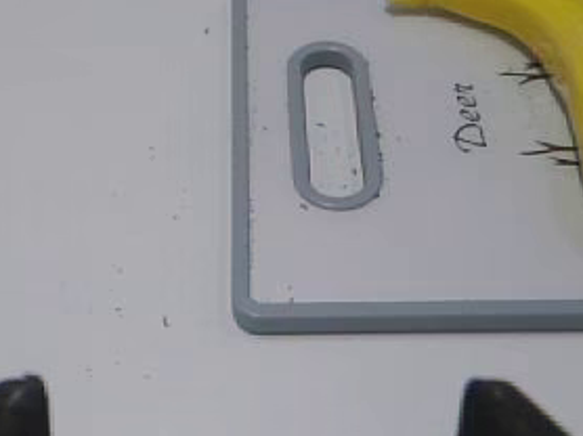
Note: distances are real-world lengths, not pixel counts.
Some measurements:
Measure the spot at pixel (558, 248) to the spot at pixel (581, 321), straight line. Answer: Roughly 3.5cm
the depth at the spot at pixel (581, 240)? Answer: Roughly 44.5cm
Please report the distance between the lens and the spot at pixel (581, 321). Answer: Roughly 42.2cm
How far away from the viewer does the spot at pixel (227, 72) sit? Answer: Roughly 51.5cm
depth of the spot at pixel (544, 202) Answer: Roughly 45.8cm
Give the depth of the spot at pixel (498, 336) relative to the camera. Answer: Roughly 41.8cm
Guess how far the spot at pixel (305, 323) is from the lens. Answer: Roughly 41.7cm
